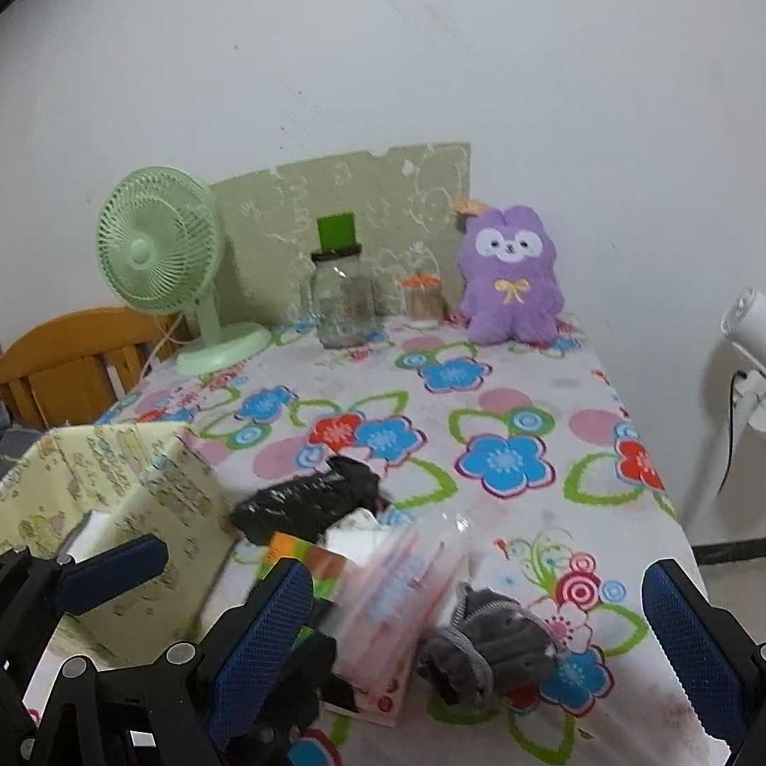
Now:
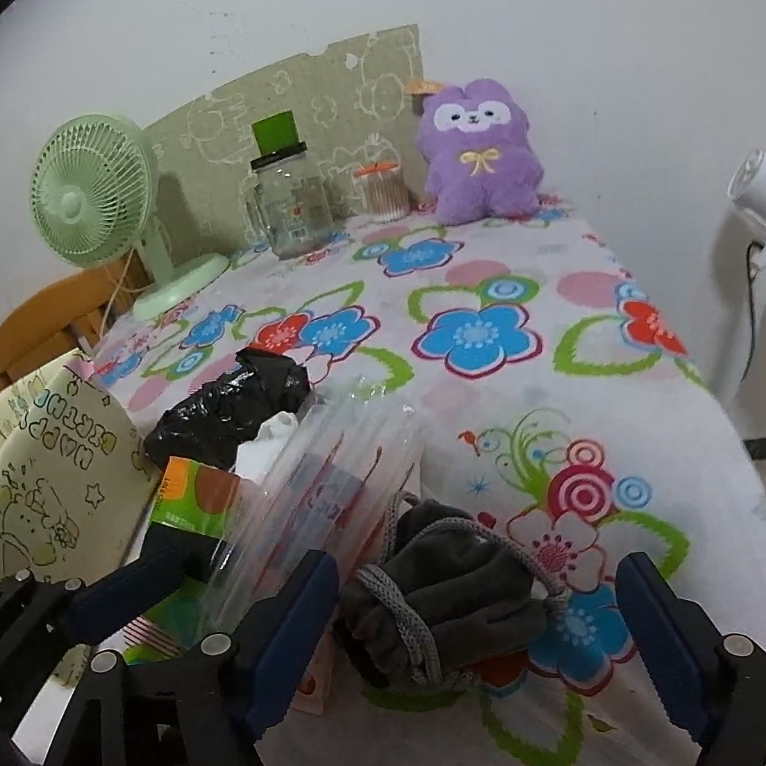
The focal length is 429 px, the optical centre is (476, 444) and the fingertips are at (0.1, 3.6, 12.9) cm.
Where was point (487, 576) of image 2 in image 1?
[523, 637]
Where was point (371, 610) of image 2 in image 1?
[454, 654]
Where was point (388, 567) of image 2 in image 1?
[461, 628]
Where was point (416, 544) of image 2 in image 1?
[480, 615]
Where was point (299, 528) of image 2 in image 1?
[388, 592]
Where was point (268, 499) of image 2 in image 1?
[369, 575]
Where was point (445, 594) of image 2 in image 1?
[498, 647]
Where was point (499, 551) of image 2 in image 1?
[530, 623]
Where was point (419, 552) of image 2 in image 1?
[482, 620]
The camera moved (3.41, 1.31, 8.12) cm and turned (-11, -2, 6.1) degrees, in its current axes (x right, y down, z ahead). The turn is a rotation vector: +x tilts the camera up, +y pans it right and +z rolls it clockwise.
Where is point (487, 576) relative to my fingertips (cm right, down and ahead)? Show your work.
In image 1: (523, 637)
Lens distortion: too large to triangulate
Estimated depth ≈ 12.2 cm
Right of the camera = (x − centre x) × depth ÷ focal length = (487 − 476) × 12.2 ÷ 429 = 0.3 cm
Down from the camera = (y − centre y) × depth ÷ focal length = (576 − 444) × 12.2 ÷ 429 = 3.8 cm
From the fingertips = (right, down, depth) − fingertips = (0.3, 3.8, 12.2) − (0.1, 3.6, 12.9) = (0.2, 0.2, -0.7) cm
Between the fingers? yes
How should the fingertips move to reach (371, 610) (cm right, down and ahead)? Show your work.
In image 1: (454, 654)
Lens distortion: significant, but it mostly cancels in the depth
With the camera's turn undone = (454, 654) rotated by (11, 2, -6.1) degrees = (487, 560)
Disparity in x = 487 − 371 = 116 px
Pixels from centre = 487 − 476 = 11 px
Depth = (focal length × move right − pixels from centre × move ahead) ÷ disparity = (429 × 3.41 − 11 × 8.12) ÷ 116 = (1462.89 − 89.32) ÷ 116 = 1373.57 ÷ 116 = 11.8 cm
Right of the camera ≈ -3.1 cm
Down from the camera ≈ 4.9 cm
From the fingertips = (right, down, depth) − fingertips = (-3.1, 4.9, 11.8) − (0.1, 3.6, 12.9) = (-3.2, 1.3, -1.1) cm
Between the fingers? maybe
